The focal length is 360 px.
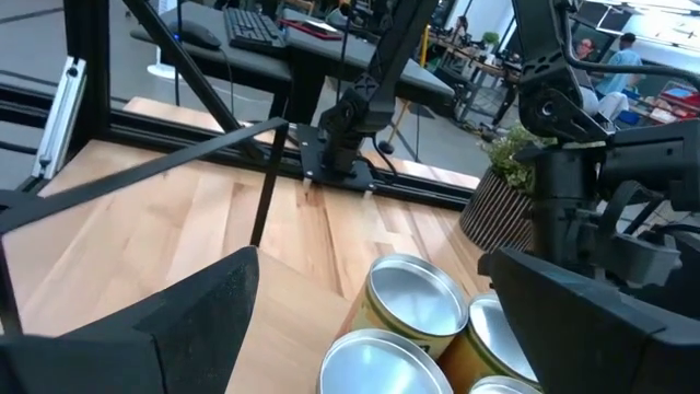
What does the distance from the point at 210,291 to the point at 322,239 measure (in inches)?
15.59

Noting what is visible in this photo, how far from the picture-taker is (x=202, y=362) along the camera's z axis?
72mm

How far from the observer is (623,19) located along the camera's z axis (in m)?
4.078

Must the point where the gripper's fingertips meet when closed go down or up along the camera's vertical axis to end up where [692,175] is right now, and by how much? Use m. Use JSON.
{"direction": "up", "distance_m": 0.036}

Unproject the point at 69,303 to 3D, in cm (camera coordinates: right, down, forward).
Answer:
(-22.9, 8.7, 28.8)

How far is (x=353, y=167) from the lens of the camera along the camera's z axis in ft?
2.025

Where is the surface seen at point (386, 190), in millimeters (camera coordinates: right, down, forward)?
(69, -13, 624)

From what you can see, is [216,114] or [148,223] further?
[216,114]

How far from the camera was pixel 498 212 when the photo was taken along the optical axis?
0.553 m

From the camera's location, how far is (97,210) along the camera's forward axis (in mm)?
383

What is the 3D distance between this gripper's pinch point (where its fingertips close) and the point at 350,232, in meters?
0.397

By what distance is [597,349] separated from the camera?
0.068 metres

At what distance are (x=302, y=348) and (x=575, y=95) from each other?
326 mm

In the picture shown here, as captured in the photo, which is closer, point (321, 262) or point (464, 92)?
point (321, 262)

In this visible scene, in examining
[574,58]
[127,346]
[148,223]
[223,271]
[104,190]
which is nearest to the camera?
[127,346]

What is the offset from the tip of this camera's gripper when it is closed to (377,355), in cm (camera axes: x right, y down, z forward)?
(0.5, 6.0, 6.7)

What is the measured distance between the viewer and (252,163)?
552 mm

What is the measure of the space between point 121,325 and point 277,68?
871 millimetres

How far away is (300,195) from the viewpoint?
54.2cm

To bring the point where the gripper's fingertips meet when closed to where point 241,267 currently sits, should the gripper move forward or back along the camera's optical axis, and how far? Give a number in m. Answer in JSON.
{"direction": "back", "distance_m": 0.020}

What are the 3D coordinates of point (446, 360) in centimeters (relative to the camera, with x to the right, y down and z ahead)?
(6.3, 10.2, 22.2)

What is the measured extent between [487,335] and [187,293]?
0.192m

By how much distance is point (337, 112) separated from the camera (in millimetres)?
539

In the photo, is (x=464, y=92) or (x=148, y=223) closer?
(x=148, y=223)

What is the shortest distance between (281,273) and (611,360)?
0.295 meters

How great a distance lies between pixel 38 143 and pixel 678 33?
215.68 inches

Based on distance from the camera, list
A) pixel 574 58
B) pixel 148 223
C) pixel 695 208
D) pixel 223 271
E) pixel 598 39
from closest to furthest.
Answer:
1. pixel 223 271
2. pixel 695 208
3. pixel 574 58
4. pixel 148 223
5. pixel 598 39
